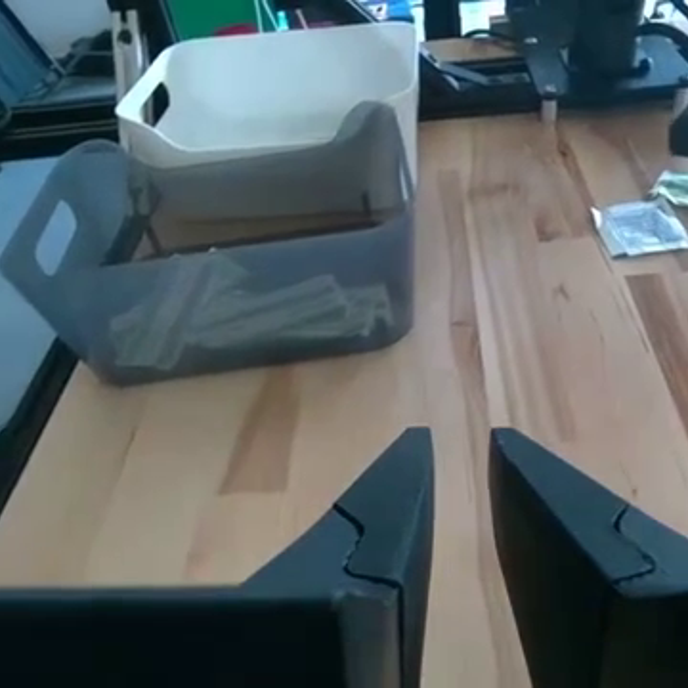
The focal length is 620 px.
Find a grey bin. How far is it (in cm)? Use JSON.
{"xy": [234, 266], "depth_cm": 28.4}
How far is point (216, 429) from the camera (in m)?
0.305
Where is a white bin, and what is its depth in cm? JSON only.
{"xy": [268, 88], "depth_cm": 49.2}
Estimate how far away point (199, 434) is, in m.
0.304
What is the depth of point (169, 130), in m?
0.458
